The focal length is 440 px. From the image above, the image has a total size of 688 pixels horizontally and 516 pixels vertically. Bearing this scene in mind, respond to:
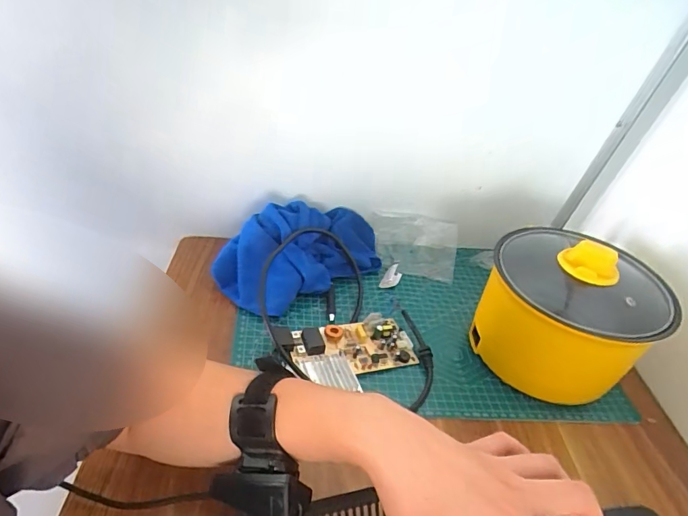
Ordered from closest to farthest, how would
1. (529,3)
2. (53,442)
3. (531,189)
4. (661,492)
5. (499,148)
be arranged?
(53,442) → (529,3) → (661,492) → (499,148) → (531,189)

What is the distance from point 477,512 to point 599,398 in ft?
1.066

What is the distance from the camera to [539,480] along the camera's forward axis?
30.5 centimetres

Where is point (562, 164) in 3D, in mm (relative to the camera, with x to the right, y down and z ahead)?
(298, -129, 639)

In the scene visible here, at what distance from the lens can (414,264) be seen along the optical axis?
66.2cm

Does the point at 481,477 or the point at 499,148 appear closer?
the point at 481,477

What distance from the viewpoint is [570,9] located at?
412 mm

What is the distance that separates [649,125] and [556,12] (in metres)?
0.280

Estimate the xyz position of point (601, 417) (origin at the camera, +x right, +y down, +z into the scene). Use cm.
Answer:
(27.8, 17.5, 51.0)

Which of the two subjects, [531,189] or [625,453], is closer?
[625,453]

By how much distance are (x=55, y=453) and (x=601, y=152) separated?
0.689m

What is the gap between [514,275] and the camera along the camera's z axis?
0.537m

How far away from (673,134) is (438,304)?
0.372m

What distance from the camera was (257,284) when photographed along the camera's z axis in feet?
1.854

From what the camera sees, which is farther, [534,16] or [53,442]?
[534,16]

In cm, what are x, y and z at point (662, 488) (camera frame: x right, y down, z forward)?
(30.2, 22.2, 45.4)

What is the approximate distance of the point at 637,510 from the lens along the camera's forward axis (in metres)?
0.416

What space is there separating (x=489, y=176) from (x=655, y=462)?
1.233 feet

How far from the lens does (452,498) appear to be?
0.264 meters

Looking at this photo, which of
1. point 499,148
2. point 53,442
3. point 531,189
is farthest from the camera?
point 531,189

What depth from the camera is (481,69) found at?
44.1 cm

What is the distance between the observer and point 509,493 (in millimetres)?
285

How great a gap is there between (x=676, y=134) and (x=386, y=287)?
421 mm
